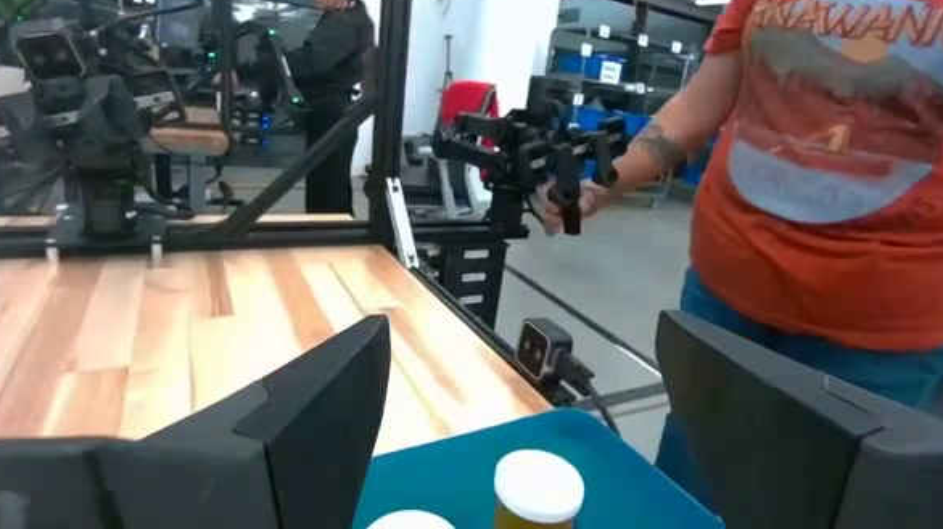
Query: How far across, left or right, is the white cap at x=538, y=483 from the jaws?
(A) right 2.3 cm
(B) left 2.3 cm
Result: A
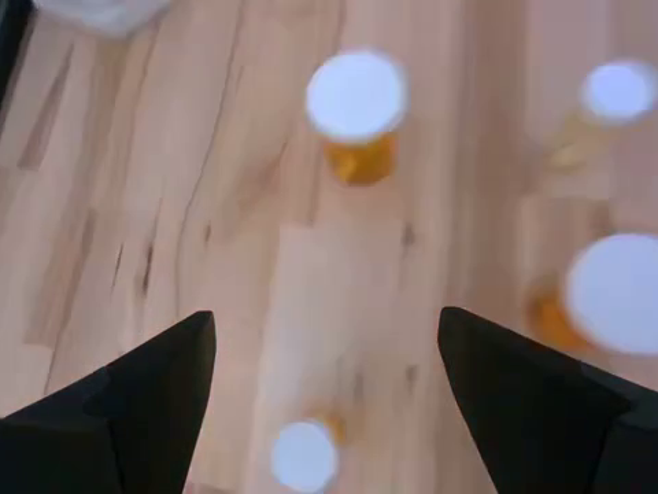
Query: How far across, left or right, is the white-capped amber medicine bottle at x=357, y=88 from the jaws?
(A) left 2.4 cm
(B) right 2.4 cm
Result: B
